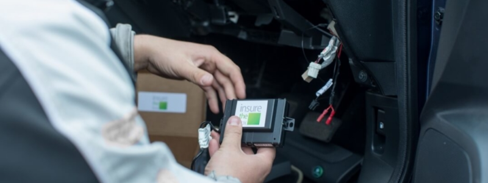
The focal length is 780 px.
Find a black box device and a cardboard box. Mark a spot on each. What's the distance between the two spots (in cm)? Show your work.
Black box device: pixel (260, 121), depth ≈ 117.8 cm
Cardboard box: pixel (172, 113), depth ≈ 167.5 cm
Offset across the image ≈ 17.9 cm
Depth offset = 167.5 - 117.8 = 49.7 cm
Distance = √(offset across the image² + depth offset²) = √(17.9² + 49.7²) = 52.8 cm
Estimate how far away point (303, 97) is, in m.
1.711
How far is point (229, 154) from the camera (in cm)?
106.8
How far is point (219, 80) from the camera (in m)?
1.214
